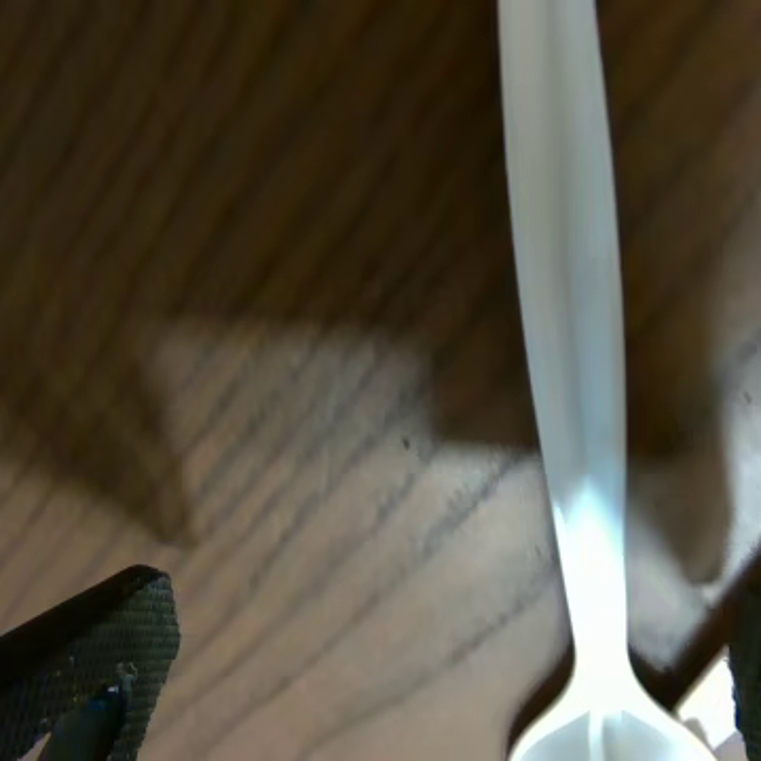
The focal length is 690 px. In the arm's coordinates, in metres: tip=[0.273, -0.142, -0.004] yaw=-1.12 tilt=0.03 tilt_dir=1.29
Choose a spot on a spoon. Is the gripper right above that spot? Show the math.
Spoon: pixel (605, 721)
Spot straight below the gripper: (447, 577)
Gap right in the image ~ 0.026 m
Gap up in the image ~ -0.025 m
Image right, in the arm's axes = (cos(yaw), sin(yaw)) = (cos(-1.12), sin(-1.12)) = (0.436, -0.900)
Image up, in the arm's axes = (-sin(yaw), cos(yaw)) = (0.900, 0.436)
Move = gap right * image right + gap up * image up = 0.026 * (0.436, -0.900) + (-0.025) * (0.900, 0.436) = (-0.011, -0.034) m
New position = tip + move = (0.273, -0.142) + (-0.011, -0.034) = (0.262, -0.176) m
Distance to move = sqrt((-0.011)**2 + (-0.034)**2) = 0.036 m
Lined up (within 0.02 m)? 0.036 >= 0.02, so no
